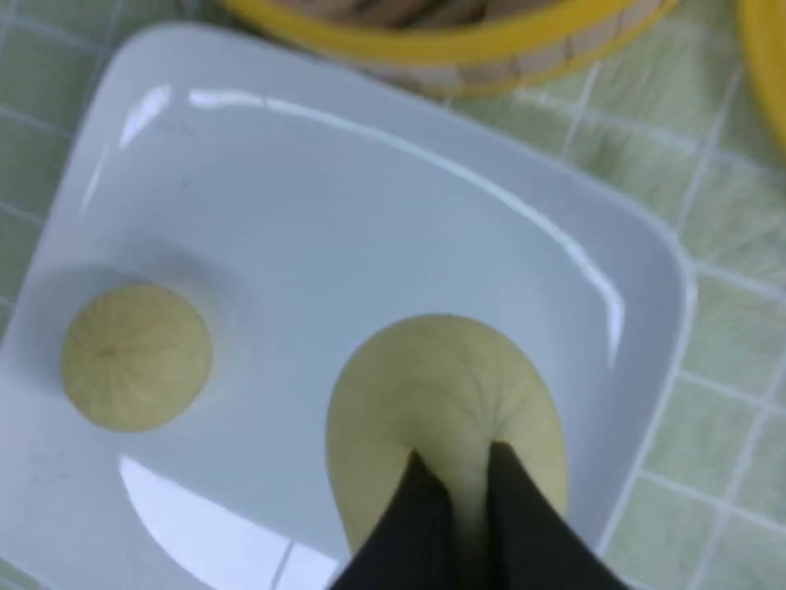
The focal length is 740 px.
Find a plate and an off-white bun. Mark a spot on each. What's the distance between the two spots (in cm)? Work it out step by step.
Plate: pixel (277, 189), depth ≈ 29.0 cm
Off-white bun: pixel (136, 353), depth ≈ 26.8 cm
Offset across the image ≈ 7.8 cm
Depth offset = 29.0 - 26.8 = 2.2 cm
Distance = sqrt(offset across the image^2 + depth offset^2) = sqrt(7.8^2 + 2.2^2) = 8.1 cm
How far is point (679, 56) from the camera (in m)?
0.27
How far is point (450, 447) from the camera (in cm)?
10.7
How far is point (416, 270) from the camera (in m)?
0.28
